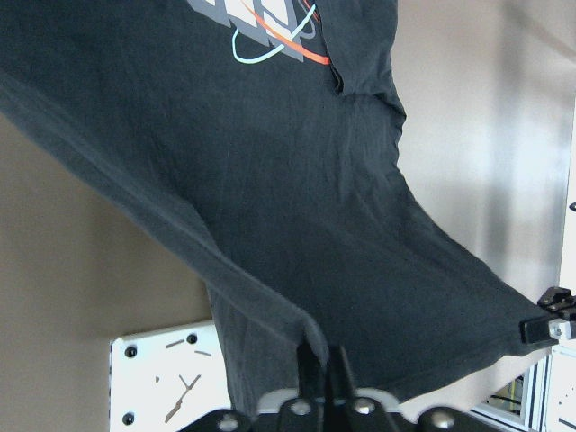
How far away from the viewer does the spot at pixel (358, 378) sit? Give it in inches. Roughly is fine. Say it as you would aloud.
Fifteen inches.

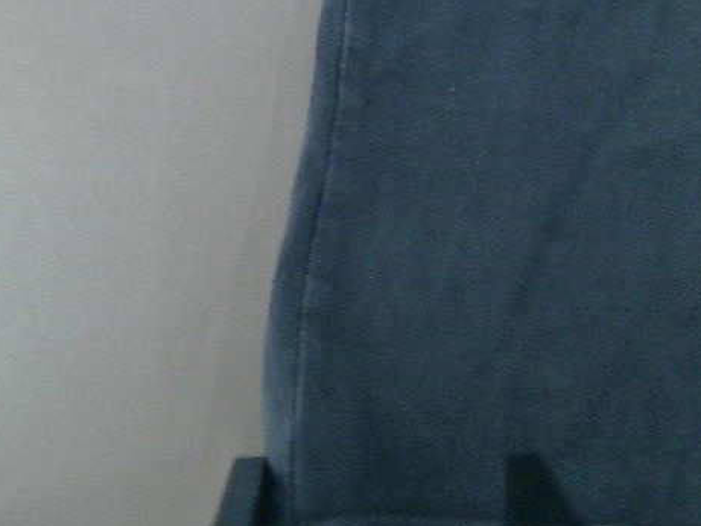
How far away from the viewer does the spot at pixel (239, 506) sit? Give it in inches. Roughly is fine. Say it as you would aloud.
Five inches.

